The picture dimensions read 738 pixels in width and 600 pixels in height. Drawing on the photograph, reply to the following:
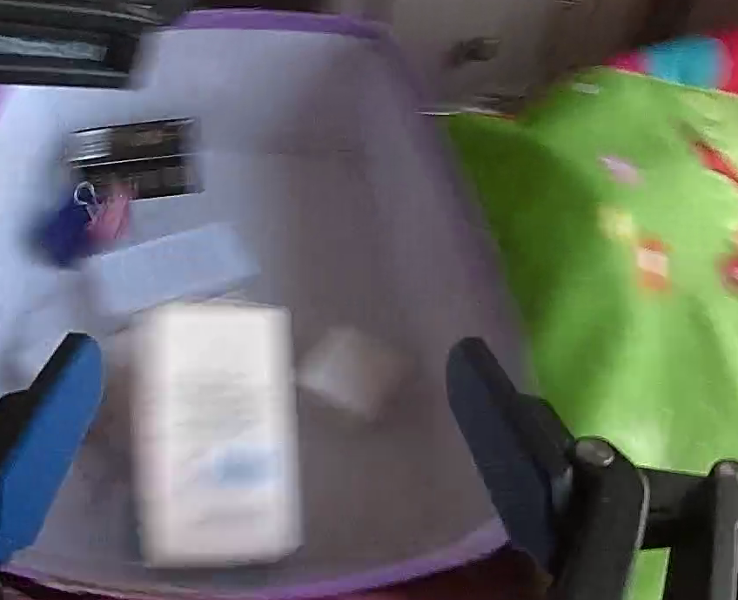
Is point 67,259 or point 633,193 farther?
point 67,259

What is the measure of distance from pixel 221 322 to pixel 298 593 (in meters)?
0.132

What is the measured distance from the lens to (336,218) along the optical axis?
14.38 inches

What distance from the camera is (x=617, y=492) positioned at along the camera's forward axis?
7.3 centimetres

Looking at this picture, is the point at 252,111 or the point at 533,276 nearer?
the point at 533,276

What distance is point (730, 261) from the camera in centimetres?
27.0

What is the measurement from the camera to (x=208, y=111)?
351 millimetres

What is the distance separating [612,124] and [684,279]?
91 mm

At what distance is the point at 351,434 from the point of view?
284 millimetres

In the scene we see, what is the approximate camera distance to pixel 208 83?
333mm

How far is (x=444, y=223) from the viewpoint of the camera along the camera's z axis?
0.861 ft

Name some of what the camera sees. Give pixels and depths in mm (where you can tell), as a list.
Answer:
- blue clip (69,225): 297 mm
- tall white box (217,438)
- small white cube (352,373): 274 mm
- dark box (138,155): 321 mm
- green patterned mat (704,307): 240 mm
- pale blue box (173,273): 277 mm

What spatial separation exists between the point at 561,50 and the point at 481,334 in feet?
1.383

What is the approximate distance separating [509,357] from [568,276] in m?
0.044

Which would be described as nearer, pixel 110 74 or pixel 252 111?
pixel 110 74

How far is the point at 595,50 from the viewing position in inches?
20.13

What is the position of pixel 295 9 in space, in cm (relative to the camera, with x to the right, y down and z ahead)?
(-5.9, -25.4, 41.8)

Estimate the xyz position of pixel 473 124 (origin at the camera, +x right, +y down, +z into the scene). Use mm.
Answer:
(59, -92, 274)
